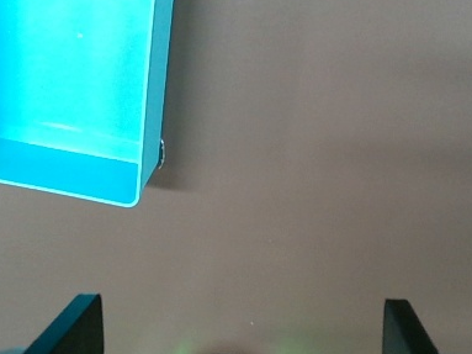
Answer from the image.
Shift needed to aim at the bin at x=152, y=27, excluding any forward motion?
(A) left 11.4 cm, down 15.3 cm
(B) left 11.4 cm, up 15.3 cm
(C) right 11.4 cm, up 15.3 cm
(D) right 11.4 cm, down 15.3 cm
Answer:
(B) left 11.4 cm, up 15.3 cm
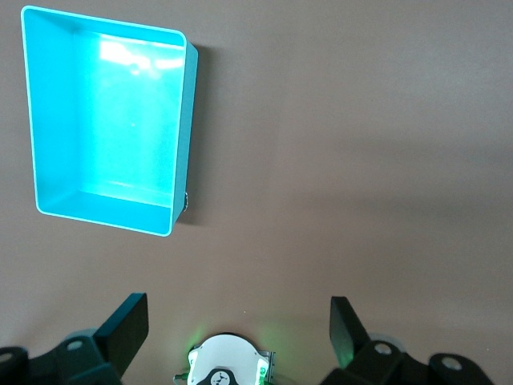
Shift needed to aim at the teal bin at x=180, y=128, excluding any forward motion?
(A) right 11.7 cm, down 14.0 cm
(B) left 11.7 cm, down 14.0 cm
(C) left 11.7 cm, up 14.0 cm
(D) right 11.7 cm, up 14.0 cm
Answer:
(C) left 11.7 cm, up 14.0 cm
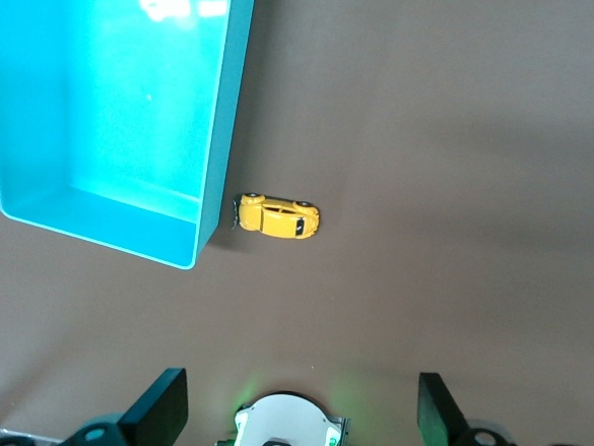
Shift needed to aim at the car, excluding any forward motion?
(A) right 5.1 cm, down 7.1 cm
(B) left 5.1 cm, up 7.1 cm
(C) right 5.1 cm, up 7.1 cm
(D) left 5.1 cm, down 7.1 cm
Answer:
(B) left 5.1 cm, up 7.1 cm
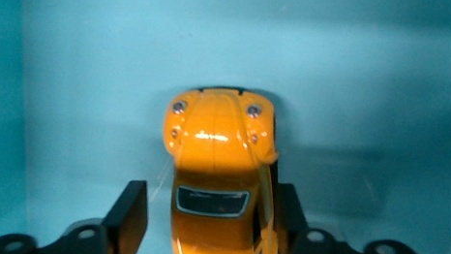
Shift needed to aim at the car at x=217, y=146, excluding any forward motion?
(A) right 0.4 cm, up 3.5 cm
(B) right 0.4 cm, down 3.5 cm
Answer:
(A) right 0.4 cm, up 3.5 cm
